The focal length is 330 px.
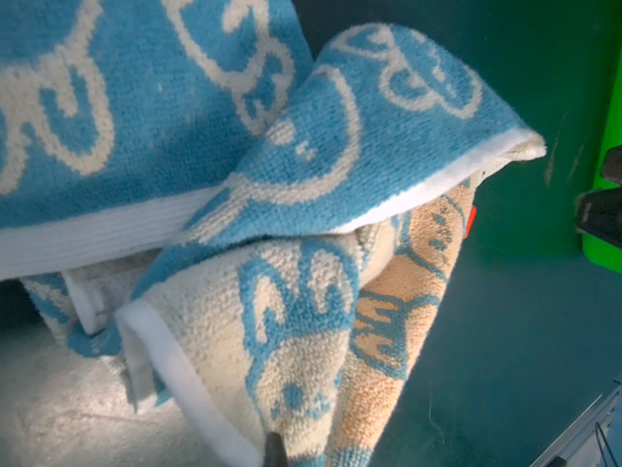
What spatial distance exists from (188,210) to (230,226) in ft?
0.068

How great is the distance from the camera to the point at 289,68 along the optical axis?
0.116 meters

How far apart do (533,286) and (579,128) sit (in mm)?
129

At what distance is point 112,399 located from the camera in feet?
0.385

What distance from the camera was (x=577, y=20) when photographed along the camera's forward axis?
0.891ft

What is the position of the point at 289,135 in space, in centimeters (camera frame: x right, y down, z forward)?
(-0.7, -2.6, 9.8)

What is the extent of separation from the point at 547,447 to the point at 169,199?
1.885 ft

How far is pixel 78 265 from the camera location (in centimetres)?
8.5

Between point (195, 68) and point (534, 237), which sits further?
point (534, 237)

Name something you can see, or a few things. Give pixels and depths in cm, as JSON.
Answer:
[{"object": "orange-cream towel", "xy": [392, 342], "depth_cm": 13.4}]

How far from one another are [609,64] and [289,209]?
35.9 cm

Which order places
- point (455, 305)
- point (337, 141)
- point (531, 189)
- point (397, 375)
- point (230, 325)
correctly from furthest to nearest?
point (531, 189), point (455, 305), point (397, 375), point (337, 141), point (230, 325)

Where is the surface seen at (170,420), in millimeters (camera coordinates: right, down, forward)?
(-60, 75, 135)

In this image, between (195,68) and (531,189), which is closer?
(195,68)

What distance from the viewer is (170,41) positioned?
93mm

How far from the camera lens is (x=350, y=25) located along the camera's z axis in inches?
5.93

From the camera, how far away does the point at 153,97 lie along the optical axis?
0.093 meters

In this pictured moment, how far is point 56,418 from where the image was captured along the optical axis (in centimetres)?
10.6
